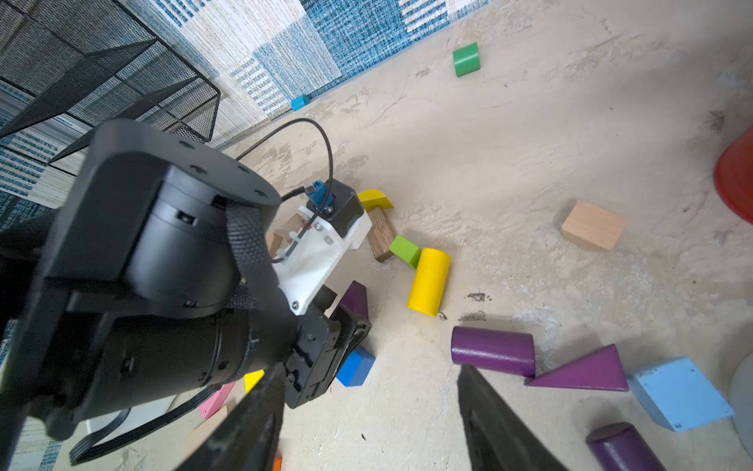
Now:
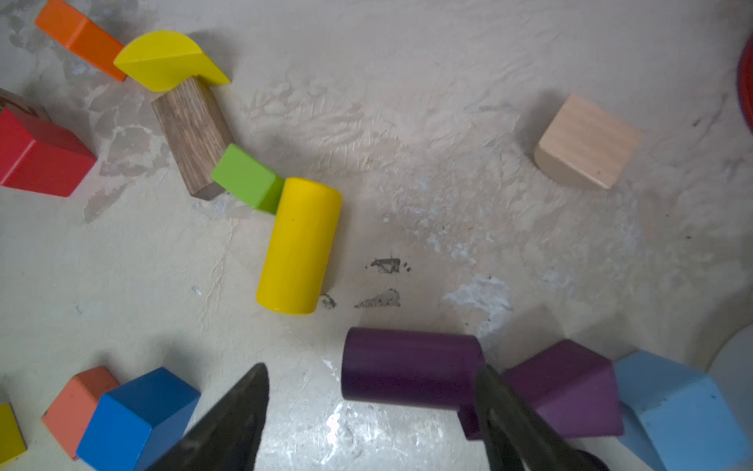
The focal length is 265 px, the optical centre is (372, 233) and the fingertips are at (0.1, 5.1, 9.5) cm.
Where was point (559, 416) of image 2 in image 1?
[577, 375]
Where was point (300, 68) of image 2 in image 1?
[427, 197]
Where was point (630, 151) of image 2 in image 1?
[620, 228]
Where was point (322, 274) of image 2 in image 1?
[440, 298]
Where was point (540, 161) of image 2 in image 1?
[568, 237]
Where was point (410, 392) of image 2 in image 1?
[490, 358]
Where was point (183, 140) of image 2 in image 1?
[373, 234]
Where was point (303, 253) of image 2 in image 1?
[431, 283]
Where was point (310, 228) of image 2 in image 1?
[434, 271]
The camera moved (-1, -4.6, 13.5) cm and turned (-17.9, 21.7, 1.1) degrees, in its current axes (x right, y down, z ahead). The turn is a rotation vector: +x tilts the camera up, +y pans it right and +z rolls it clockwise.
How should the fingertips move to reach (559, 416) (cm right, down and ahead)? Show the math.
In image 1: (577, 375)
Lens distortion: small
With the camera's turn undone = (577, 375) rotated by (17.9, -21.7, -1.1) degrees = (438, 264)
Shift in y = 264 - 416 = -152 px
Pixels from centre = 264 - 233 = 31 px
Depth = (focal length * move down - pixels from centre * move ahead) / shift = (265 * (-4.6) - 31 * 13.5) / (-152) = (-1219 - 418.5) / (-152) = -1637.5 / (-152) = 10.8 cm
Right of the camera: about 7.7 cm
Down from the camera: about 7.0 cm
Offset = (right, down, depth) - fingertips = (7.7, 7.0, 10.8) - (0.1, 5.1, 9.5) = (7.6, 1.9, 1.3) cm
Would the fingertips close on that exact spot? no
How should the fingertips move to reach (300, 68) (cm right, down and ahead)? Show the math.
In image 1: (427, 197)
Lens distortion: small, but non-square pixels can throw off triangulation
Depth: about 16.0 cm
Right of the camera: about -4.4 cm
Down from the camera: about -9.3 cm
Offset = (right, down, depth) - fingertips = (-4.4, -9.3, 16.0) - (0.1, 5.1, 9.5) = (-4.5, -14.4, 6.5) cm
Would the fingertips close on that exact spot? no
